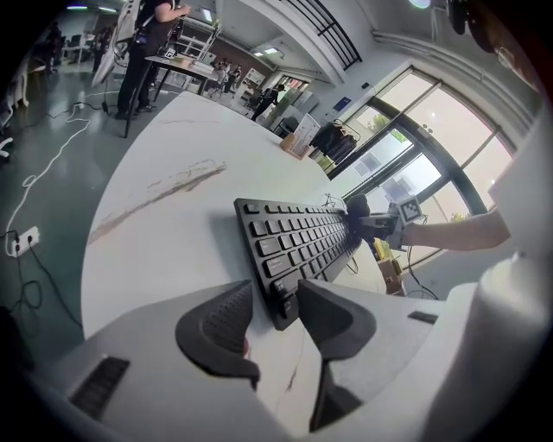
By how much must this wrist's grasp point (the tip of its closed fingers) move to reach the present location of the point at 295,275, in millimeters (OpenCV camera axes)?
(12, 2, 7)

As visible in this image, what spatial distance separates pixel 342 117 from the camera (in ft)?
8.554

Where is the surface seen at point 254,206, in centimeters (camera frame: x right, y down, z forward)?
(-1.9, -1.1, 12.5)

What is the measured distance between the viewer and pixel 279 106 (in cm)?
359.1

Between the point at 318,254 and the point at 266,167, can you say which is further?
the point at 266,167

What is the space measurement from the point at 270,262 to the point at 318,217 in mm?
111

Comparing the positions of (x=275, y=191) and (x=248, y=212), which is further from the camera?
(x=275, y=191)

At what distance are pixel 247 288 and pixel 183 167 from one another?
146mm

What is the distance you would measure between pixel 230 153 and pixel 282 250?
18.4cm

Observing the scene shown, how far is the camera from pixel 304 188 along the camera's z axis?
32.6cm

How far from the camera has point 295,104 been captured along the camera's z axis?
3.340 meters

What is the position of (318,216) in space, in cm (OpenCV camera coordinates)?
(6.9, -0.3, 19.3)

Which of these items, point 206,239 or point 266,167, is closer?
point 206,239

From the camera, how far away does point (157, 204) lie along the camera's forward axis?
92mm

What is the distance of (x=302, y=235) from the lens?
144 millimetres

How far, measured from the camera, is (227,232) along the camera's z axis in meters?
0.125

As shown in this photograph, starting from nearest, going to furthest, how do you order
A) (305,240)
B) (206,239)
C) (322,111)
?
(206,239) < (305,240) < (322,111)

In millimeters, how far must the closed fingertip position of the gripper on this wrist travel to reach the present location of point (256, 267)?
26

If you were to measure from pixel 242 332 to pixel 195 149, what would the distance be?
216mm

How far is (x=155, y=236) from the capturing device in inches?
3.15

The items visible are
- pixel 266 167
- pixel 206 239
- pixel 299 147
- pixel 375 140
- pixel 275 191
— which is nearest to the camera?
pixel 206 239

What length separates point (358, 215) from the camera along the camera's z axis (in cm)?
36.4

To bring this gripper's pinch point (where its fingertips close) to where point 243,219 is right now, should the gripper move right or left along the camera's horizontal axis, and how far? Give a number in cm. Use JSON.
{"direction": "left", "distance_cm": 3.6}

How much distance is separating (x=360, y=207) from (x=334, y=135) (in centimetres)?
302.2

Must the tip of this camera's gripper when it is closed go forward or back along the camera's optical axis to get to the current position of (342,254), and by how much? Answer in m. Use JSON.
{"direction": "forward", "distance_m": 0.092}

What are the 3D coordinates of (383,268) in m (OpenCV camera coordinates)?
(1.680, 0.781, 1.575)

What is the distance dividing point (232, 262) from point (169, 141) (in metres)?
0.179
